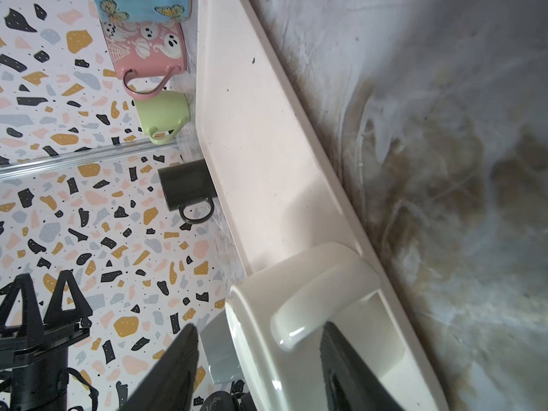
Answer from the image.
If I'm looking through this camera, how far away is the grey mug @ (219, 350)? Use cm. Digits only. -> 24.8
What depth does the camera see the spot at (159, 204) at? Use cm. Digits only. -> 79.9
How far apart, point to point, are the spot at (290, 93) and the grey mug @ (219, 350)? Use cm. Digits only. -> 24.7
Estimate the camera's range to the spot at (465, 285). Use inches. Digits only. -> 4.0
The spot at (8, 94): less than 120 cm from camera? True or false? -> True.
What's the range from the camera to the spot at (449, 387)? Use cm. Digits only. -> 12.1
